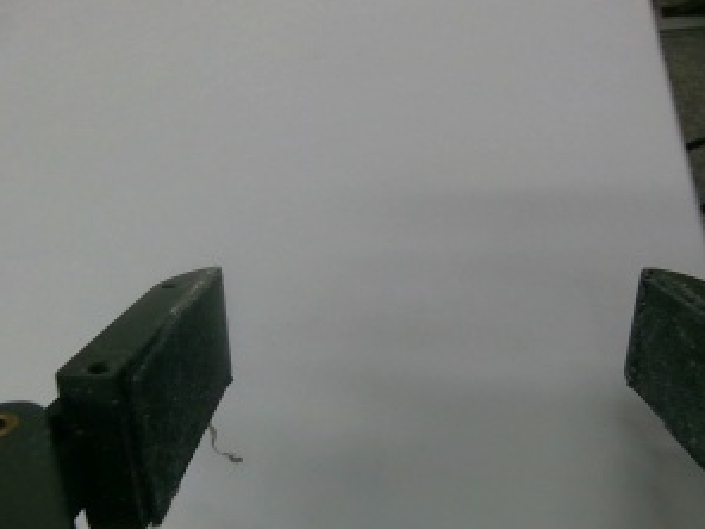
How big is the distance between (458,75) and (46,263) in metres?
0.153

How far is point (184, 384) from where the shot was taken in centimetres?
8.0

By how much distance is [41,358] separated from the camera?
0.512 ft

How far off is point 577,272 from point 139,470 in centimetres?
10.2

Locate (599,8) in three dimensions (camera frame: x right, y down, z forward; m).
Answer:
(0.086, -0.090, 0.176)

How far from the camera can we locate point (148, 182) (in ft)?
0.619

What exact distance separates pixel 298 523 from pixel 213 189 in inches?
4.35

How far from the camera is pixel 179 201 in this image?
0.179m

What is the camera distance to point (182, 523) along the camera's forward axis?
117mm

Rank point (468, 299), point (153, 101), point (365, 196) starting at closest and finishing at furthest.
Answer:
point (468, 299)
point (365, 196)
point (153, 101)

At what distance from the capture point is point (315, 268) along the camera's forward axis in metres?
0.146

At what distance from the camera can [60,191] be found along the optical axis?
20.1 centimetres

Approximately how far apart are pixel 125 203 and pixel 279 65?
0.080 m

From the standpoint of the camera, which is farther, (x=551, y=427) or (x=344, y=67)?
(x=344, y=67)

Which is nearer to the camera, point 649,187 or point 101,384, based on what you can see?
point 101,384

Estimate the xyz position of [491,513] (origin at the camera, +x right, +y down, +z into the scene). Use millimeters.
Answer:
(28, 49, 100)

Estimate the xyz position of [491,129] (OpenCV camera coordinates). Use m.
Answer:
(0.043, -0.041, 0.157)

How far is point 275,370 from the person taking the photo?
132mm

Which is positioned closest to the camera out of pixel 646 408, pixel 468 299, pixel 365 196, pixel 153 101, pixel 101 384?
pixel 101 384

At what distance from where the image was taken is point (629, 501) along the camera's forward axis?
0.095 m

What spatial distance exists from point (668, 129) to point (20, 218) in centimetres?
22.0

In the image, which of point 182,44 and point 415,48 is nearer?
point 415,48

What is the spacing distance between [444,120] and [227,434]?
0.113m
